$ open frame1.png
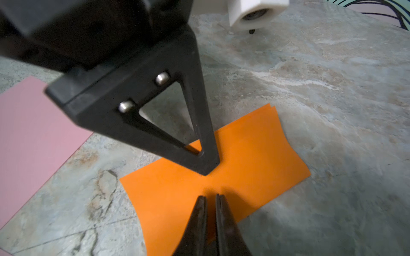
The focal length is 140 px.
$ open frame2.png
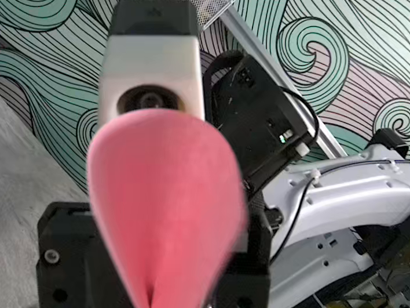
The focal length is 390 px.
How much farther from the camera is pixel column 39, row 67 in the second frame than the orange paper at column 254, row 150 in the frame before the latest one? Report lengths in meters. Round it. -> 0.63 meters
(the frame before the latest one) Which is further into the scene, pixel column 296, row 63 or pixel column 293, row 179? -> pixel column 296, row 63
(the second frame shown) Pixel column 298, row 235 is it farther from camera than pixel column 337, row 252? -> no
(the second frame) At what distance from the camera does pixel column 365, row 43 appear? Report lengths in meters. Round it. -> 0.75 meters
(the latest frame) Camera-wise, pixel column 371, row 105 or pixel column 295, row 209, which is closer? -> pixel column 295, row 209
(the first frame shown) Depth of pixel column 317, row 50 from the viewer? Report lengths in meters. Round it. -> 0.19 meters
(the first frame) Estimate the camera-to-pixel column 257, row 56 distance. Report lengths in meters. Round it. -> 0.18 meters
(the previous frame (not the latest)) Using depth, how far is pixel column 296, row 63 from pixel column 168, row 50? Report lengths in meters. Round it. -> 0.17 meters
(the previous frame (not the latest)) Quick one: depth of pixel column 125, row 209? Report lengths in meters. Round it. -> 0.10 meters
